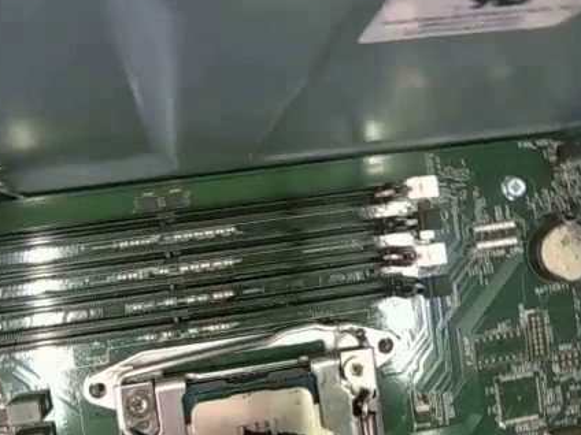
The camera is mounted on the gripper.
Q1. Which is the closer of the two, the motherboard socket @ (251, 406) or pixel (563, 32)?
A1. Pretty sure it's pixel (563, 32).

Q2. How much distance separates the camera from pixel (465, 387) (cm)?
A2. Looks like 19 centimetres.

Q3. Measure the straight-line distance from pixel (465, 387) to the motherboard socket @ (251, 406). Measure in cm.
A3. Roughly 8 centimetres.

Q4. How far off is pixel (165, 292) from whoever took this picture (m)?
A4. Pixel (165, 292) sits about 0.17 metres away.

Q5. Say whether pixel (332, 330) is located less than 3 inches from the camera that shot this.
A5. no

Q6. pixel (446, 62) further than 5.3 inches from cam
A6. no

